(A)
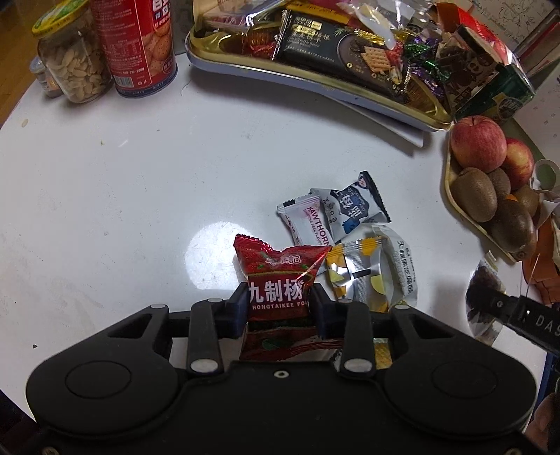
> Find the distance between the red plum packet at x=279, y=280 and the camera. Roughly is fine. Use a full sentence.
The camera is separated from the red plum packet at x=279, y=280 by 14 centimeters.
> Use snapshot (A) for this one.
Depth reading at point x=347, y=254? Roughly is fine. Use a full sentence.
Point x=347, y=254 appears at a camera distance of 20 centimeters.
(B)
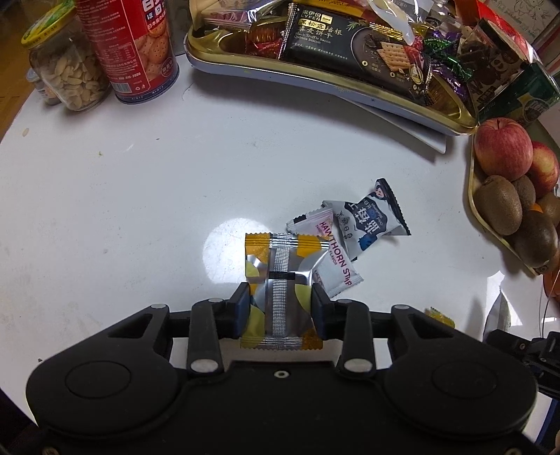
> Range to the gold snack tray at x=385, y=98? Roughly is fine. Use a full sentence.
The range from the camera to the gold snack tray at x=385, y=98 is 19 centimeters.
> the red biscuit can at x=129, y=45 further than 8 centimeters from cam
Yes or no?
yes
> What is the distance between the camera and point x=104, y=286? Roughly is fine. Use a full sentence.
From where the picture was taken, point x=104, y=286 is about 17 centimeters away.
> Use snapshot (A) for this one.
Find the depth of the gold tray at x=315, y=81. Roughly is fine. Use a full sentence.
From the lens, the gold tray at x=315, y=81 is about 21 centimeters away.
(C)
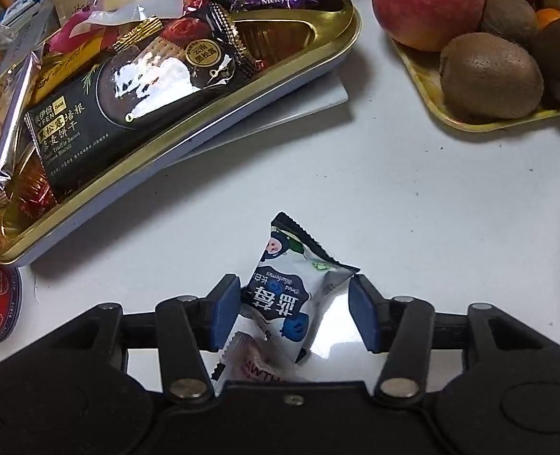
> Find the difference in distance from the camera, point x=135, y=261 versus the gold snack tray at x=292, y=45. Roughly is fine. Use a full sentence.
Subtracting the depth of the gold snack tray at x=292, y=45 from that of point x=135, y=261 gives 4 centimeters.
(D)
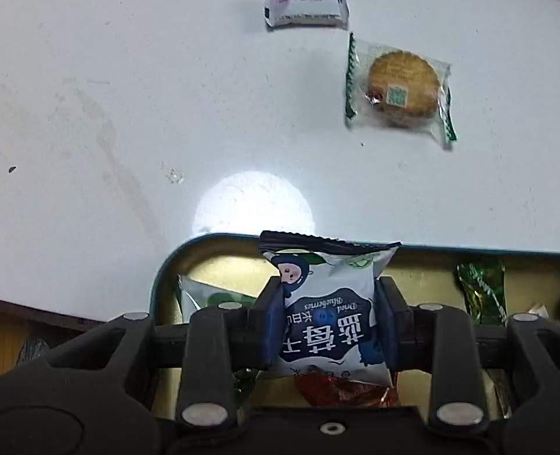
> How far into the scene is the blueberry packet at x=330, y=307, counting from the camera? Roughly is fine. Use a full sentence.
Measured from the camera, the blueberry packet at x=330, y=307 is 14 centimeters away.
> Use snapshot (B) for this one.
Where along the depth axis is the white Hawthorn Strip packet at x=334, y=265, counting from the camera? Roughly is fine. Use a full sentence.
The distance from the camera to the white Hawthorn Strip packet at x=334, y=265 is 18 centimeters.
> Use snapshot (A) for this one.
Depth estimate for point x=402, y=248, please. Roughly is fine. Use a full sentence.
The depth of point x=402, y=248 is 21 centimeters.
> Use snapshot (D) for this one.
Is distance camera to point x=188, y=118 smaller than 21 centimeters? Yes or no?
no
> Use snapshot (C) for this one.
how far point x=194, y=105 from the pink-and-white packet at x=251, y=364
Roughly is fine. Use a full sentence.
The actual distance between point x=194, y=105 and the pink-and-white packet at x=251, y=364 is close to 13 centimeters.
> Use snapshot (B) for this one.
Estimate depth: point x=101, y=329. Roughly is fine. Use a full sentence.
The distance between the lens and point x=101, y=329 is 16 centimeters.
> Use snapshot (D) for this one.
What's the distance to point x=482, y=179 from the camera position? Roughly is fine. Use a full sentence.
The z-distance from the camera to point x=482, y=179 is 28 centimeters.
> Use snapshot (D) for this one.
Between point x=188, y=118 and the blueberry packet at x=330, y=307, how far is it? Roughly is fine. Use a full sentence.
A straight line from the blueberry packet at x=330, y=307 to point x=188, y=118 would be 20 centimeters long.
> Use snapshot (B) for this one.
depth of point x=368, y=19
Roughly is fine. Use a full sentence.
The estimated depth of point x=368, y=19 from the camera is 18 centimeters.
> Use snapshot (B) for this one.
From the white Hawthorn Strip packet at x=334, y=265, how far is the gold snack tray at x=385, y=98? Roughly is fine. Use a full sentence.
Measured in 3D, the distance from the white Hawthorn Strip packet at x=334, y=265 to the gold snack tray at x=385, y=98 is 14 centimeters.
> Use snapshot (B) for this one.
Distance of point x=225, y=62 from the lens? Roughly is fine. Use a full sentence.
The estimated depth of point x=225, y=62 from the camera is 18 centimeters.
